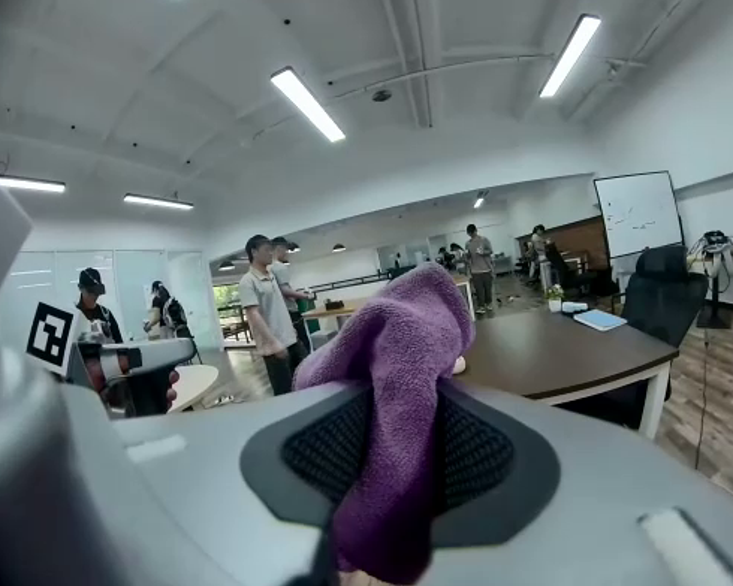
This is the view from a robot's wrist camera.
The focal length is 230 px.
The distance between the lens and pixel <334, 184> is 147.9in.
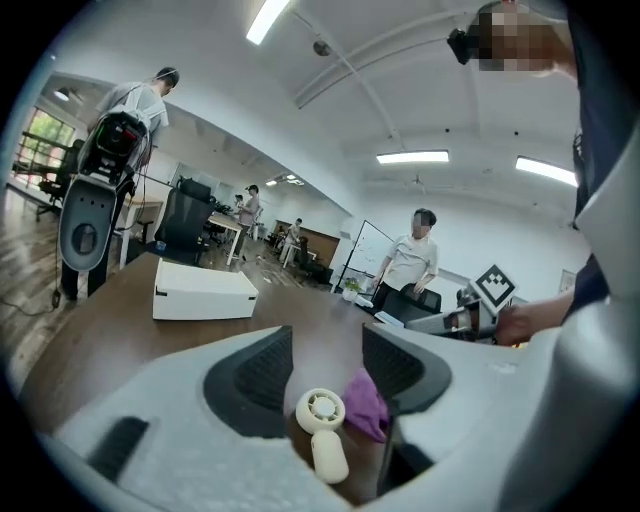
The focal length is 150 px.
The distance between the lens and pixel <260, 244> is 218.5in.
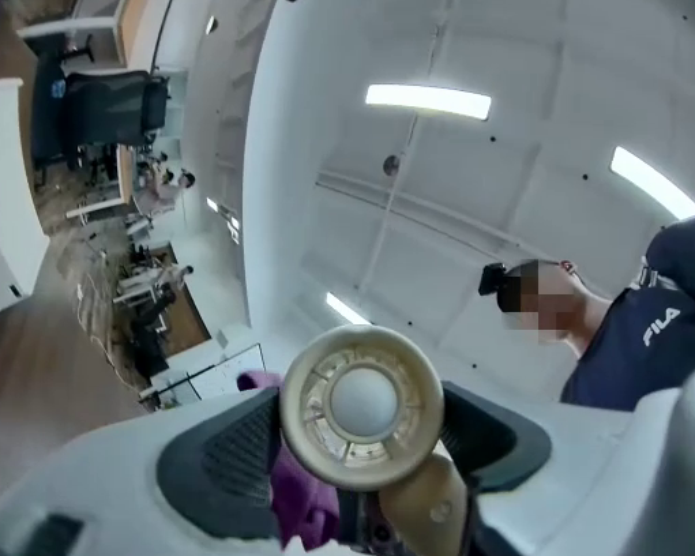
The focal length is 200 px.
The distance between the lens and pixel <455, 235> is 88.3in.
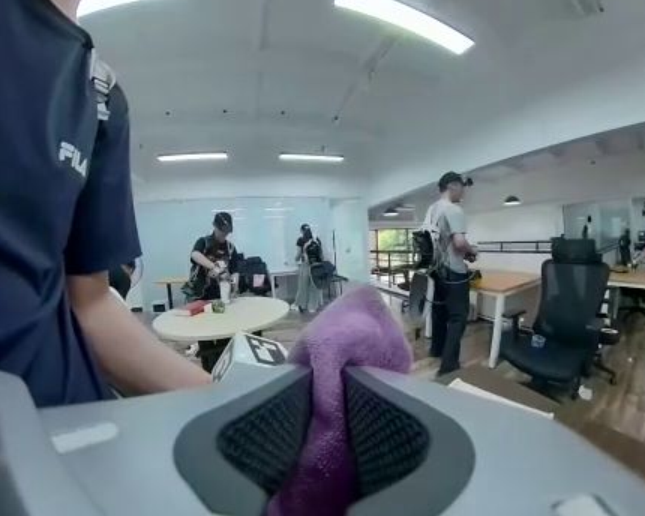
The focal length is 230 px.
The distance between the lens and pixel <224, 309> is 66.5in.
